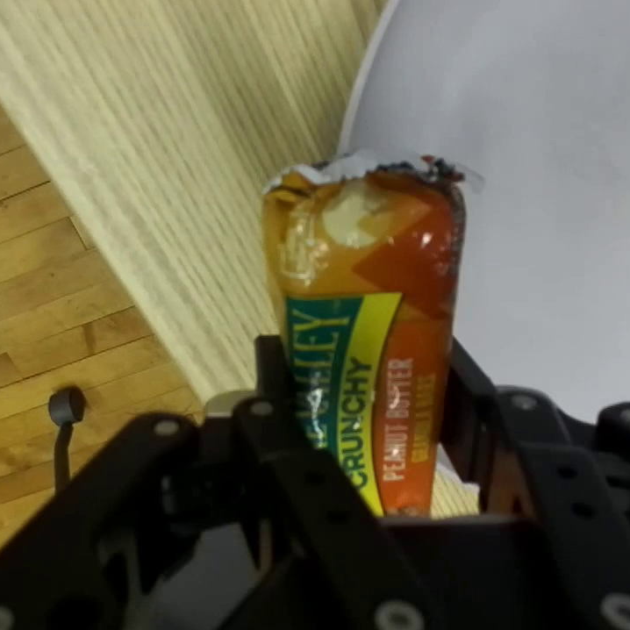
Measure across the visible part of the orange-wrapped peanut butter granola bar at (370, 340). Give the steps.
Physical size ≈ 3.4 cm
Edge pixels: (285, 340), (449, 340)
Size in the image = 449 − 285 = 164 px
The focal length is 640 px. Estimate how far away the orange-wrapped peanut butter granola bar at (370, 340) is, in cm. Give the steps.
Depth = focal length × physical size ÷ size in the image = 640 × 3.4 ÷ 164 = 13.3 cm
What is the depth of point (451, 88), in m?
0.178
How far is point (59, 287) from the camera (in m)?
1.049
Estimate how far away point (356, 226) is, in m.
0.120
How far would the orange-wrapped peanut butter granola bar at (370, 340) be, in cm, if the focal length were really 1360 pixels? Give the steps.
Depth = focal length × physical size ÷ size in the image = 1360 × 3.4 ÷ 164 = 28.2 cm
